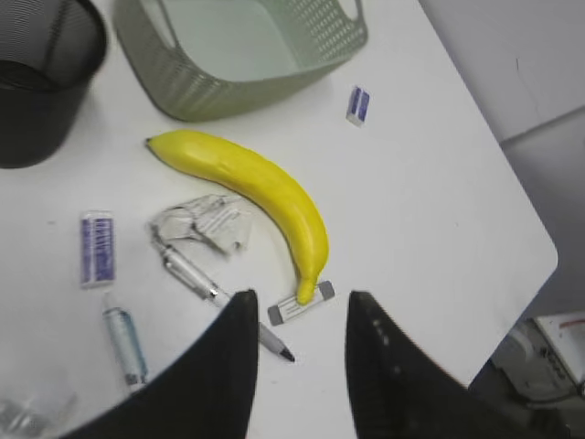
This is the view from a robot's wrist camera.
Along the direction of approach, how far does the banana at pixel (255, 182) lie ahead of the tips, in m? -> About 0.254 metres
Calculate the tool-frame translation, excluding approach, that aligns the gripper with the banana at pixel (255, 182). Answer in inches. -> 1.4 inches to the left and 1.7 inches down
